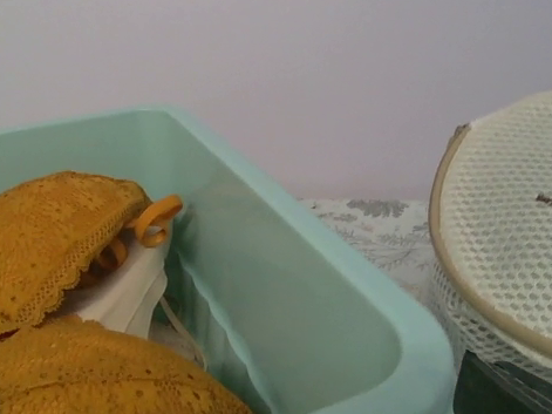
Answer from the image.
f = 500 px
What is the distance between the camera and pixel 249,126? 51.3 centimeters.
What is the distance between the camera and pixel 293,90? 49.3 centimeters.
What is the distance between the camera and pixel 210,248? 28.3 centimeters.
